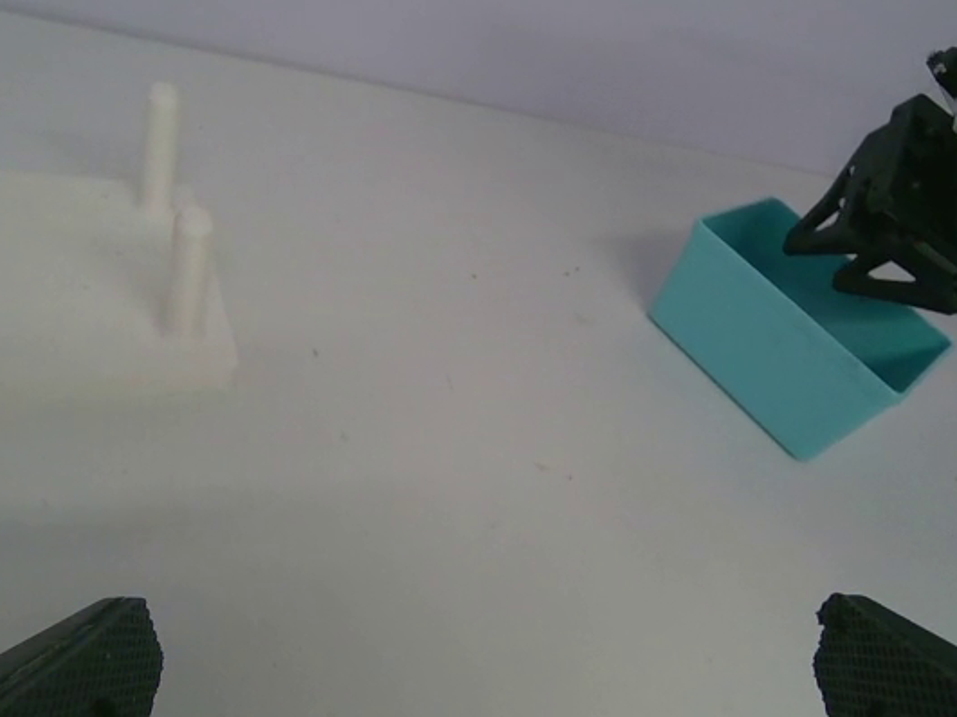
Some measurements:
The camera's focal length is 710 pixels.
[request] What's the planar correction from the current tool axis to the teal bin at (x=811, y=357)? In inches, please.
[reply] right: 7.1, down: 2.9
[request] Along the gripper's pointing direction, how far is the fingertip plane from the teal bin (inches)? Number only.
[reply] 10.9
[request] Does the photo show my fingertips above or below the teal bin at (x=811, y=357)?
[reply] below
